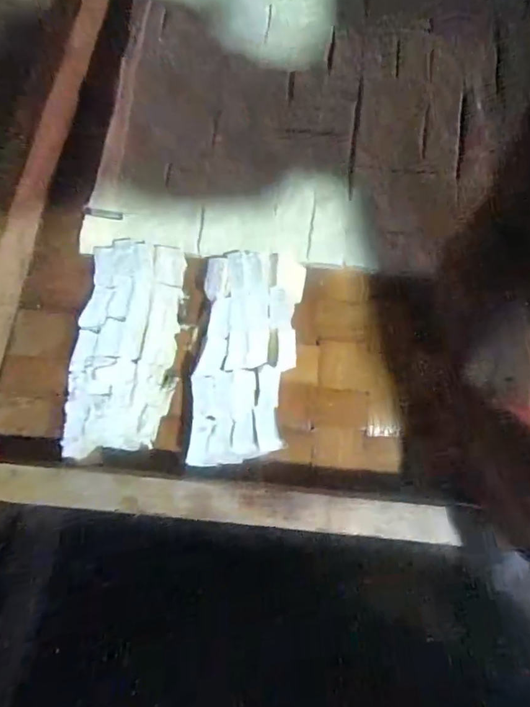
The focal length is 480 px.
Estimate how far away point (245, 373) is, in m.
0.381
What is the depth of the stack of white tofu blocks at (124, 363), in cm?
39.7
